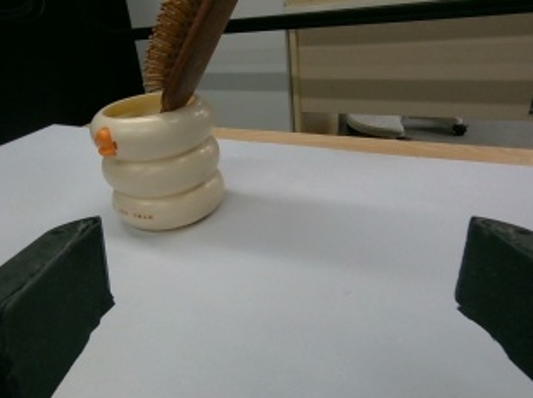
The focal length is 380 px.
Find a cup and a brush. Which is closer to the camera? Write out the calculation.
Cup: pixel (157, 145), depth ≈ 27.9 cm
Brush: pixel (190, 24), depth ≈ 25.1 cm
Comparison: 25.1 < 27.9
Closer to the camera: brush
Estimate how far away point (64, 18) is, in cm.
145.4
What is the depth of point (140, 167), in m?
0.289
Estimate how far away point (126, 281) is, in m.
0.271
